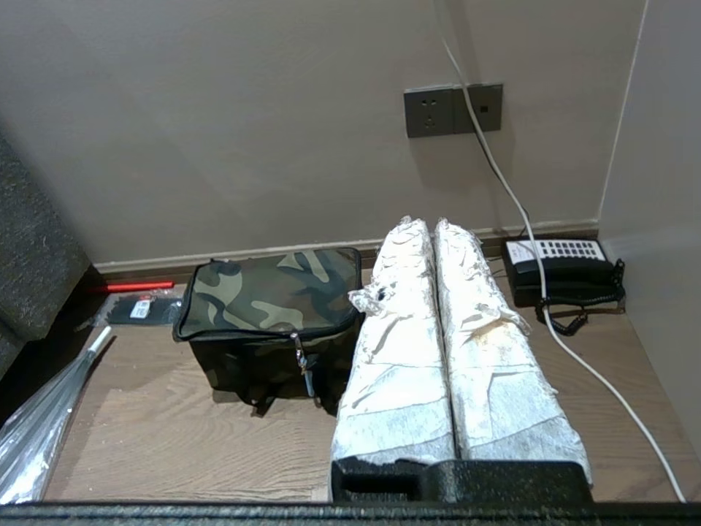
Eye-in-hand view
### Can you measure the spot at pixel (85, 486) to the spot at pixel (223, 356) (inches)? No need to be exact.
around 13 inches

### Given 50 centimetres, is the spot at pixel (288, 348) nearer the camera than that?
no

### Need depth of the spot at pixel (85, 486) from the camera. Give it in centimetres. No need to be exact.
around 82 centimetres

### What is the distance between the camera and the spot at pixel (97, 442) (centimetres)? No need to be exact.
around 88 centimetres

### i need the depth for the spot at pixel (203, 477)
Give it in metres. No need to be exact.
around 0.79 metres

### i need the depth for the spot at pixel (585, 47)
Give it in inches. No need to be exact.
around 30 inches

